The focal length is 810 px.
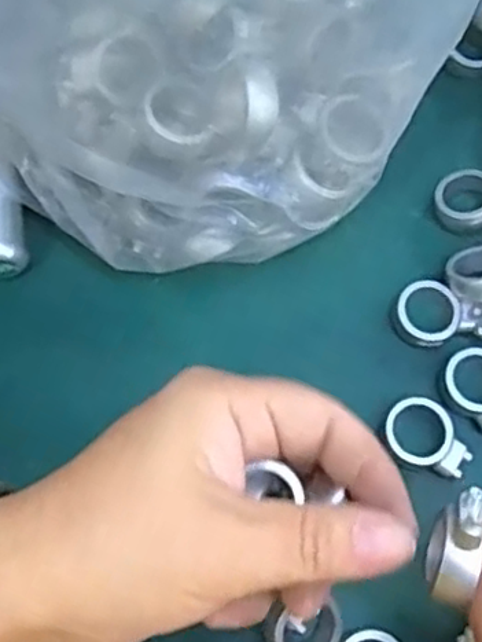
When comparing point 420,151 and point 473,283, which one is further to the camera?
point 420,151

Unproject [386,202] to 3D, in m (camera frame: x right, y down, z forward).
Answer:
(0.062, -0.050, 0.343)

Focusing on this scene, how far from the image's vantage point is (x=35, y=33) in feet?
0.896

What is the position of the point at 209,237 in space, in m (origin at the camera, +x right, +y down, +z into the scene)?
(-0.011, -0.031, 0.295)

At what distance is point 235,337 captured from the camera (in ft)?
1.079

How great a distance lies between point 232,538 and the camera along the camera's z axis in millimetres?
212

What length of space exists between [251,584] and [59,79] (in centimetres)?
16.6

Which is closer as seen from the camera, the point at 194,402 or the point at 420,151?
the point at 194,402

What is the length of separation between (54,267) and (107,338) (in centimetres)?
3.7

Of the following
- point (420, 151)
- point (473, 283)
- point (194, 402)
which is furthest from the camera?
point (420, 151)

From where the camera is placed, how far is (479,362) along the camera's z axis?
31.3 cm

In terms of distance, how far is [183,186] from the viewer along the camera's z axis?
27.6 cm

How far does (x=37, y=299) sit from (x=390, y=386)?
0.476 feet

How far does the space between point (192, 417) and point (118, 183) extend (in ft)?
0.321

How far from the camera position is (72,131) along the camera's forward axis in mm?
265

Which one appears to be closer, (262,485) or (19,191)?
(262,485)

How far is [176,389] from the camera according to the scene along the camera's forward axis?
23.2 cm

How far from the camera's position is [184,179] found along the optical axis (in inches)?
10.79

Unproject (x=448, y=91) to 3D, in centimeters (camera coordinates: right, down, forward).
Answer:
(9.5, -10.5, 36.8)

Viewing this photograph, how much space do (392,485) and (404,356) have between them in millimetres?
102

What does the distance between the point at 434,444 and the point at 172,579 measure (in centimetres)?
13.2

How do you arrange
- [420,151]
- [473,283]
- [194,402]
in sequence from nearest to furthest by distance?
[194,402], [473,283], [420,151]

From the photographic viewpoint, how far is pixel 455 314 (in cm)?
32.0
